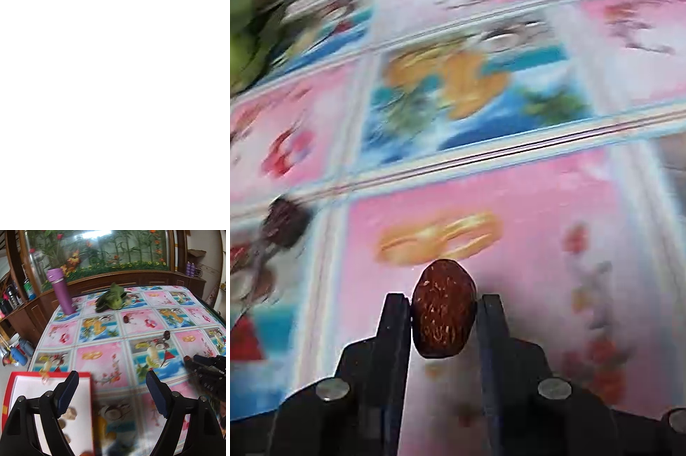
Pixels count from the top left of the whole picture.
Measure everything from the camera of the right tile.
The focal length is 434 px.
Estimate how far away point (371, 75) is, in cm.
29.1
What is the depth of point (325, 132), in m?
0.26
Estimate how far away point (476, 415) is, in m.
0.13
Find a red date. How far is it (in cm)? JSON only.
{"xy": [441, 312], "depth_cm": 11.8}
